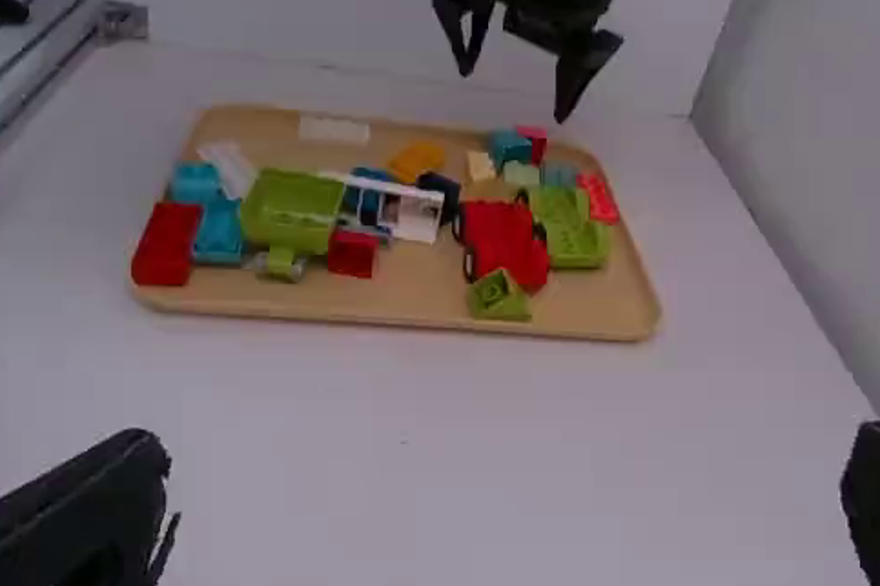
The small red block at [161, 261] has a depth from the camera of 46.6 centimetres.
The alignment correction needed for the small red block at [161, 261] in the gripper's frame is 22.8 centimetres left and 16.4 centimetres down.
